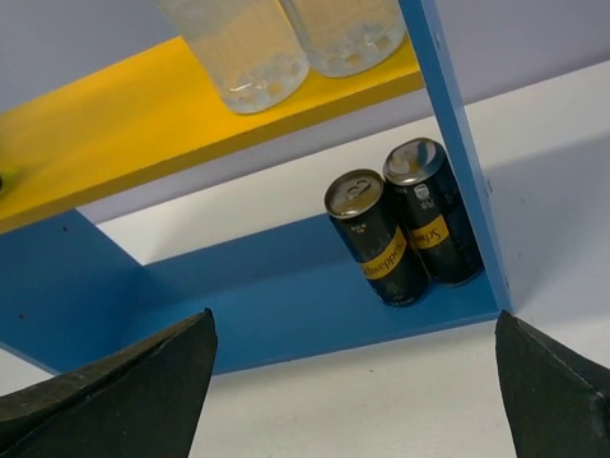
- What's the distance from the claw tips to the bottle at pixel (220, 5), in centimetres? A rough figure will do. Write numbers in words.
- twenty-two centimetres
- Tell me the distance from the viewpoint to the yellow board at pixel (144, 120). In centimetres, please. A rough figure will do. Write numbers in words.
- thirty-eight centimetres
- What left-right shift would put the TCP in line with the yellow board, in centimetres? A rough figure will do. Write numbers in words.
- seventeen centimetres left
